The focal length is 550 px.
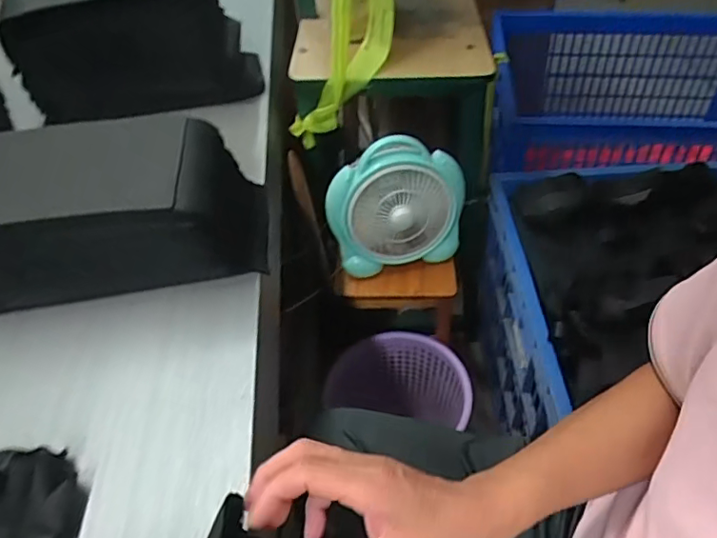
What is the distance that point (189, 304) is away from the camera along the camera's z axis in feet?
1.904

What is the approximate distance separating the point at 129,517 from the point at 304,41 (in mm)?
779

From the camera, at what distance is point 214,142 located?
2.073ft

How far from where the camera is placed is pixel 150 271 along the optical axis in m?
0.581

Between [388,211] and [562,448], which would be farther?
[388,211]

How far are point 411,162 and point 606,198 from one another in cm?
36.9

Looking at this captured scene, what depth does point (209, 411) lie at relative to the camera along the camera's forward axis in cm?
51.0

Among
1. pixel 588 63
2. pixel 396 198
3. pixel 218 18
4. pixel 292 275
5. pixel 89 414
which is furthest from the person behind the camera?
pixel 588 63

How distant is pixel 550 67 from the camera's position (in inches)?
64.35

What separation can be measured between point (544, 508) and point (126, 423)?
1.187ft

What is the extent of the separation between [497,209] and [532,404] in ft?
1.275

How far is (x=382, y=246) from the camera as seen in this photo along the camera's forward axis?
3.159 ft

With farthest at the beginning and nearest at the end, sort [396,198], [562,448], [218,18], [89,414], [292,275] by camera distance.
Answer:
[292,275] → [396,198] → [218,18] → [89,414] → [562,448]

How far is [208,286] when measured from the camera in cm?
59.5

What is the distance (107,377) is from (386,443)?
10.77 inches

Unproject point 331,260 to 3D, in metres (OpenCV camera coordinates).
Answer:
(-0.049, -0.017, 1.074)

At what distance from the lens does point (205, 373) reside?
1.746 feet

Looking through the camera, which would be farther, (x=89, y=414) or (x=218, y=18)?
(x=218, y=18)

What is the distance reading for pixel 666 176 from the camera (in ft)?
3.253

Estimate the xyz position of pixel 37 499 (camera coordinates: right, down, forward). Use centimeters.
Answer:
(-24.1, 17.4, 44.1)

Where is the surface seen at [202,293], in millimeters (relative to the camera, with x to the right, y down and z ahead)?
(-161, 26, 590)

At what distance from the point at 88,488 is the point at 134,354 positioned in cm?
12.1

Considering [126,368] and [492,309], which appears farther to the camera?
[492,309]
